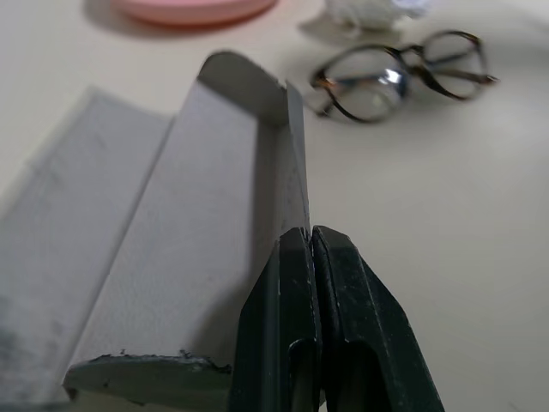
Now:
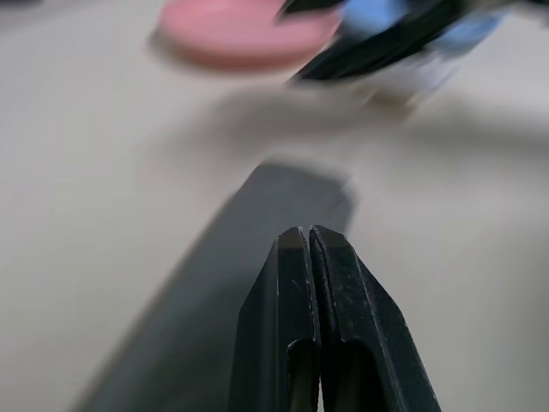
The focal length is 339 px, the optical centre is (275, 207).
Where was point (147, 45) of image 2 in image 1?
[72, 15]
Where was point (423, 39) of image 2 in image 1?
out of view
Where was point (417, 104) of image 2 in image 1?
[395, 24]
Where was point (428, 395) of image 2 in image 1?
on the gripper
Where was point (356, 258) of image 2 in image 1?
on the gripper
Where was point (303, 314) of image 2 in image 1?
on the gripper
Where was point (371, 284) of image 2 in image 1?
on the gripper
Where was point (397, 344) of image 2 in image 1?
on the gripper
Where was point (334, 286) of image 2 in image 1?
on the gripper
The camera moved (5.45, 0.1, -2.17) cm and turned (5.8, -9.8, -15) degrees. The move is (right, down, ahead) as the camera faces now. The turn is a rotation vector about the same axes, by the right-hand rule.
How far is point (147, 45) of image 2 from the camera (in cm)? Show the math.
Same point in image 1: (72, 15)
Lens distortion: small
With the camera's turn undone = (72, 15) rotated by (-5.8, 9.8, 15) degrees = (196, 36)
Shift in x = 196 − 147 = 49 px
Pixels from centre = 196 − 275 = -79 px
Depth = (focal length × move right − pixels from centre × move ahead) ÷ shift = (339 × 5.45 − (-79) × (-2.17)) ÷ 49 = (1847.55 − 171.43) ÷ 49 = 1676.12 ÷ 49 = 34.2 cm
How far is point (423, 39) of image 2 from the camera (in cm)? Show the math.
Same point in image 1: out of view, so can't triangulate
Estimated depth ≈ 18.5 cm
